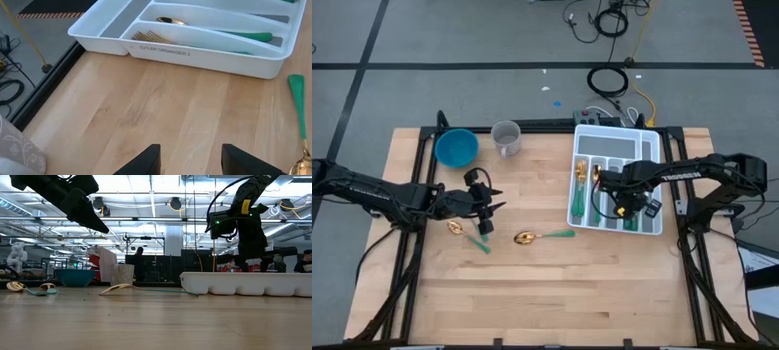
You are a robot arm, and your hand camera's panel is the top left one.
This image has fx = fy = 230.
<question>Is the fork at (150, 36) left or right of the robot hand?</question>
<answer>Left</answer>
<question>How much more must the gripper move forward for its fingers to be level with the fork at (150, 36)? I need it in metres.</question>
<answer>Roughly 0.328 metres</answer>
